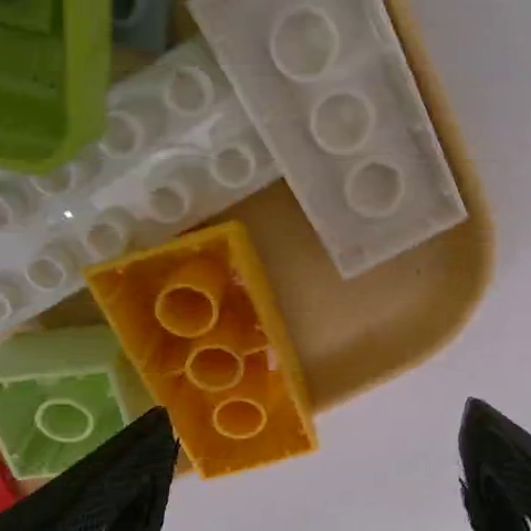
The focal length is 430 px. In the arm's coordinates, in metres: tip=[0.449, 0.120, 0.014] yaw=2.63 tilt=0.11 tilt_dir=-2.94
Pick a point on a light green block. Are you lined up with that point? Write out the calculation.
Light green block: pixel (56, 410)
Going straight down, the gripper lands at: (309, 369)
Error right in the image ≈ -0.063 m
Error up in the image ≈ -0.003 m
Image right, in the arm's axes = (cos(yaw), sin(yaw)) = (cos(2.63), sin(2.63)) = (-0.872, 0.490)
Image up, in the arm's axes = (-sin(yaw), cos(yaw)) = (-0.490, -0.872)
Move = error right * image right + error up * image up = -0.063 * (-0.872, 0.490) + (-0.003) * (-0.490, -0.872) = (0.056, -0.028) m
New position = tip + move = (0.449, 0.120) + (0.056, -0.028) = (0.505, 0.092) m
Length of the move = sqrt(0.056^2 + (-0.028)^2) = 0.063 m
Lined up (within 0.02 m)? 0.063 >= 0.02, so no
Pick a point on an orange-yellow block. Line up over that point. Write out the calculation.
Orange-yellow block: pixel (215, 352)
Going straight down, the gripper lands at: (309, 369)
Error right in the image ≈ -0.023 m
Error up in the image ≈ 0.011 m
Image right, in the arm's axes = (cos(yaw), sin(yaw)) = (cos(2.63), sin(2.63)) = (-0.872, 0.490)
Image up, in the arm's axes = (-sin(yaw), cos(yaw)) = (-0.490, -0.872)
Move = error right * image right + error up * image up = -0.023 * (-0.872, 0.490) + 0.011 * (-0.490, -0.872) = (0.015, -0.021) m
New position = tip + move = (0.449, 0.120) + (0.015, -0.021) = (0.464, 0.099) m
Length of the move = sqrt(0.015^2 + (-0.021)^2) = 0.026 m
Lined up to begin with (within 0.02 m)? 0.026 >= 0.02, so no
